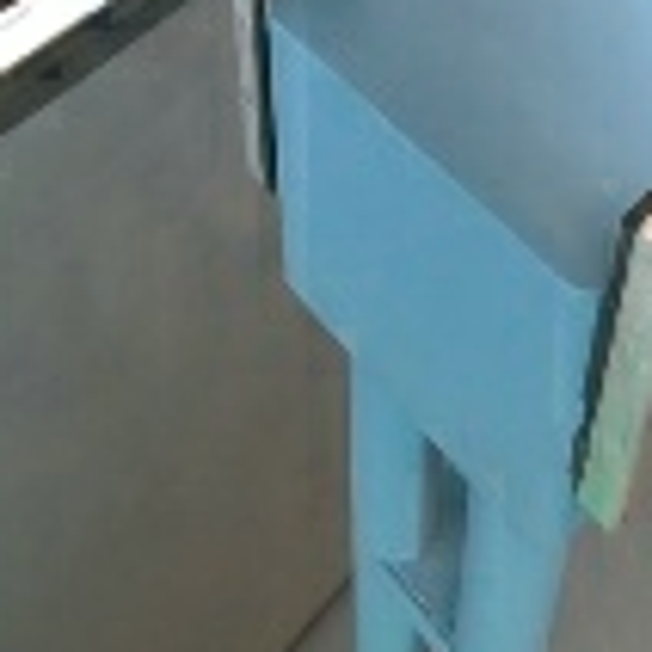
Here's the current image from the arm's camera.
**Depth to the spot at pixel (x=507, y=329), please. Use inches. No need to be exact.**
It's about 5 in away.

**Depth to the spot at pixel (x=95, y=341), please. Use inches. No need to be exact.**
It's about 16 in away.

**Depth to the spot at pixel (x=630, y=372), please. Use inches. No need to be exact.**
It's about 5 in away.

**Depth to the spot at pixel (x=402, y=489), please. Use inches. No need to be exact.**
It's about 8 in away.

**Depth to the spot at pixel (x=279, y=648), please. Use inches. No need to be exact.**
It's about 17 in away.

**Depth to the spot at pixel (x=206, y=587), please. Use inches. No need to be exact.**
It's about 17 in away.

